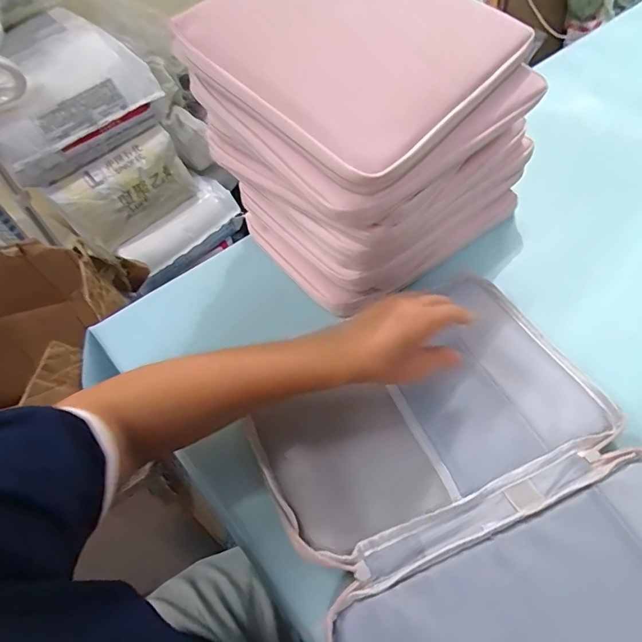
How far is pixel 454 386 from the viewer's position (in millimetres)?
438

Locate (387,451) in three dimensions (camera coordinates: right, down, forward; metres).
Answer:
(0.059, 0.115, 0.400)

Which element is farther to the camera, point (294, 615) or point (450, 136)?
point (450, 136)

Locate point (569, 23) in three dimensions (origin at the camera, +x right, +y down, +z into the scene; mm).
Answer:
(1042, -1246, 1911)

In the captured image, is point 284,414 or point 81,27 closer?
point 284,414

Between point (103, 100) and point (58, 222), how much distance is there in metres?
0.277

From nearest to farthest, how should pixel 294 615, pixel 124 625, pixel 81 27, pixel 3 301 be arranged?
pixel 124 625, pixel 294 615, pixel 3 301, pixel 81 27

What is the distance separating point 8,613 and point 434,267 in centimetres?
48.6

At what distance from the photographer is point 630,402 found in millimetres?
458

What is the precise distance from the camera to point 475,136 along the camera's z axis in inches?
16.75

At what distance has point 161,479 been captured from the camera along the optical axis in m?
0.688

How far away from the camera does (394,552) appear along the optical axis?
1.153 ft

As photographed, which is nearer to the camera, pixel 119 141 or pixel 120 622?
pixel 120 622

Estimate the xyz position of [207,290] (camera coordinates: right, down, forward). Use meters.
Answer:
(-0.138, -0.037, 0.557)

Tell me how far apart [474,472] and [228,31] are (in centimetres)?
44.5

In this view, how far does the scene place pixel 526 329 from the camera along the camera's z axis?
1.543 feet

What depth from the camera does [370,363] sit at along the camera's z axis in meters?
0.352

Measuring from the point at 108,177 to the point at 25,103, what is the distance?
211 millimetres

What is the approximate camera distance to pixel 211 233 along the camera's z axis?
4.032ft

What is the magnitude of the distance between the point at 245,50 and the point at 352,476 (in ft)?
1.349

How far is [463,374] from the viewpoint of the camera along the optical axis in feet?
1.458

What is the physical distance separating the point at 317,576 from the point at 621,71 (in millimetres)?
947

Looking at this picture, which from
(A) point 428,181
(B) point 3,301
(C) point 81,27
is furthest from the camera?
(C) point 81,27
